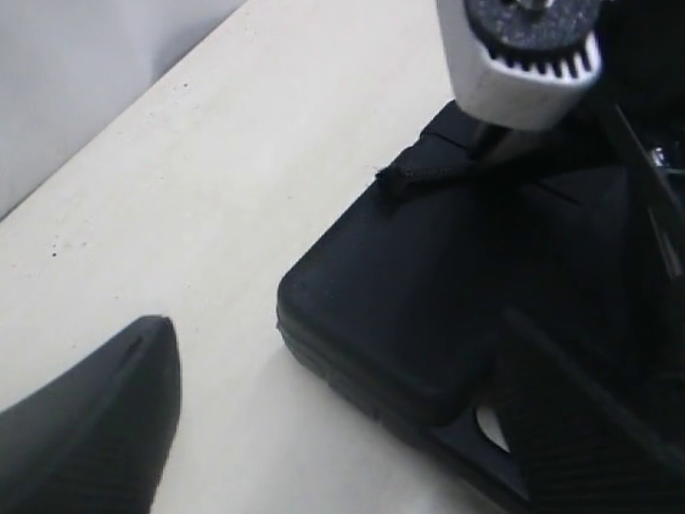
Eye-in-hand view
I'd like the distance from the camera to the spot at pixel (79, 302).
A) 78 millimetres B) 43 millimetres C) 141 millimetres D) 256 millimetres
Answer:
D)
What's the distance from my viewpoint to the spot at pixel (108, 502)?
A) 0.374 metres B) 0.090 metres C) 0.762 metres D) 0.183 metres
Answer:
B)
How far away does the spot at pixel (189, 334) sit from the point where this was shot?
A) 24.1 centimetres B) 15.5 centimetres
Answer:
A)
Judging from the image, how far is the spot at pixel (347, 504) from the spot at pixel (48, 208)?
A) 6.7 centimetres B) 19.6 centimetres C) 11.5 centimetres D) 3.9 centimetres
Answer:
B)
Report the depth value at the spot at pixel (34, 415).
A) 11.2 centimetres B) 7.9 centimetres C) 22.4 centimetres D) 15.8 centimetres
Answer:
B)
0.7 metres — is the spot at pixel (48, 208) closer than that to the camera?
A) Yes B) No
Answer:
A)
